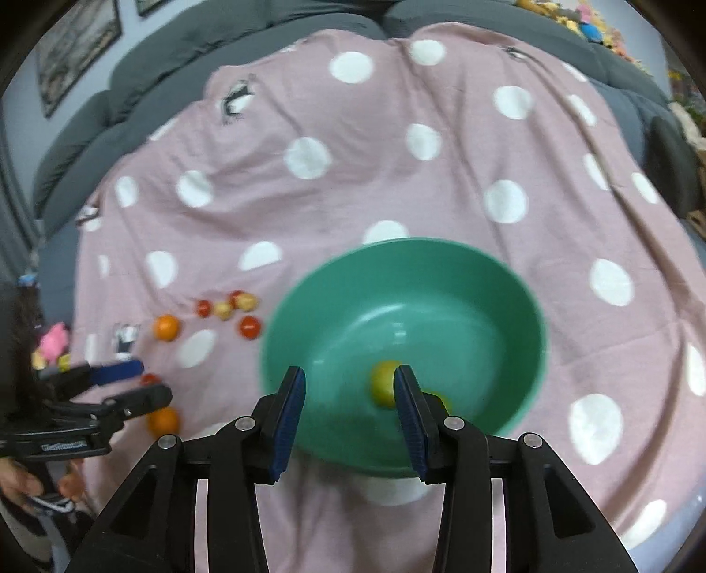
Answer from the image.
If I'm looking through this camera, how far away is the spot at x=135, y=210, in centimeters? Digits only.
38.2

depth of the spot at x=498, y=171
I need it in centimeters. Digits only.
33.3

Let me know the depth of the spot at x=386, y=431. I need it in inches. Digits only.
7.6

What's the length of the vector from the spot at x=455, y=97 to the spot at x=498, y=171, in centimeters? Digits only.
15.2

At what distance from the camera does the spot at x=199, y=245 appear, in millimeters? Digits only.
422

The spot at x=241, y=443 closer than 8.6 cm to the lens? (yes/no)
yes

